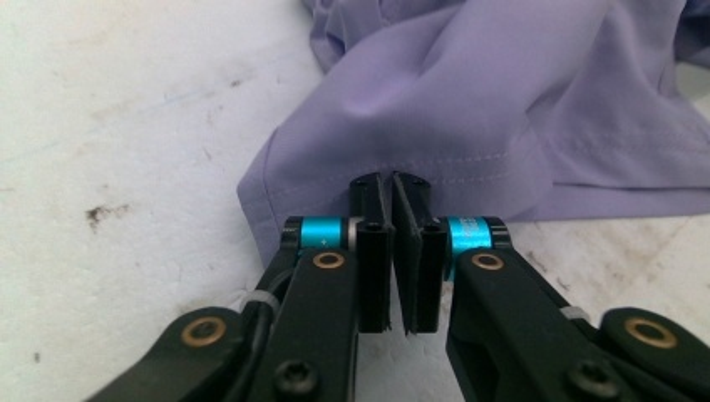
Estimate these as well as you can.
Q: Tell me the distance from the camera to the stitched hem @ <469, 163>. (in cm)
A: About 9.6cm.
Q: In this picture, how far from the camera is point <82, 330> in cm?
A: About 10.1cm.
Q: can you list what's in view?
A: a black gripper with blue parts, some purple cloth and a scuffed white surface.
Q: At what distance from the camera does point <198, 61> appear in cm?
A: About 16.7cm.
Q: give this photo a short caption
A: robot gripper at the edge of purple cloth
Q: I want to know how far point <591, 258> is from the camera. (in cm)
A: About 12.1cm.
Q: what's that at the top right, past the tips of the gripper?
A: a piece of purple fabric, maybe clothing
